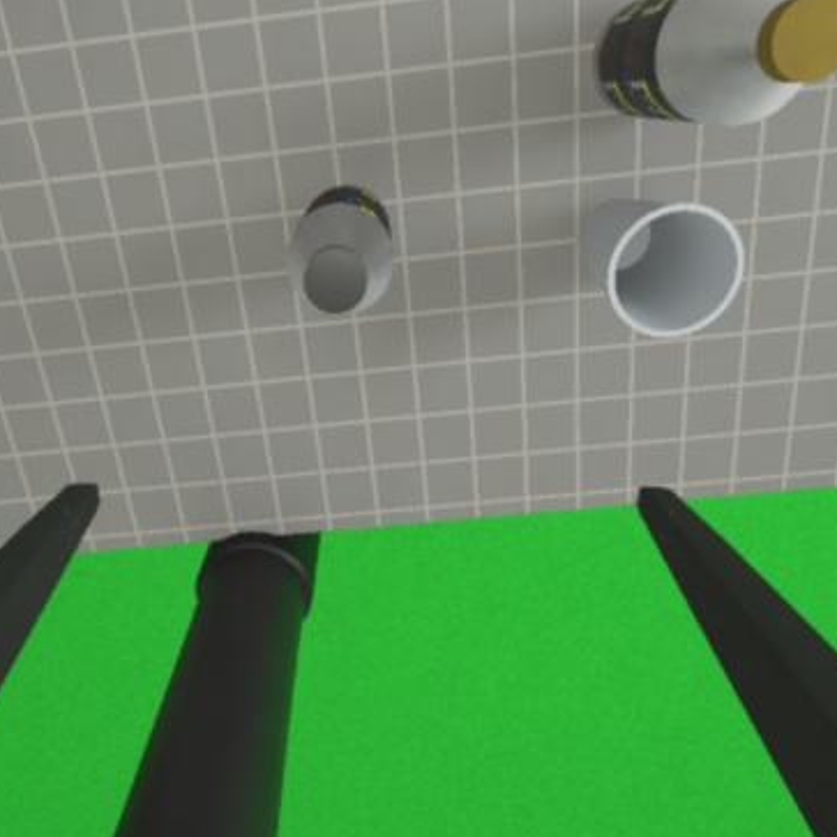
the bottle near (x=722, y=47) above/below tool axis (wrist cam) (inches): up by 2.9
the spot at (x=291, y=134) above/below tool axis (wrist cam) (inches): up by 1.2
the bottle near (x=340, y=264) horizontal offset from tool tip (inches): left by 0.5
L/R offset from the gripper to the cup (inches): right by 7.0
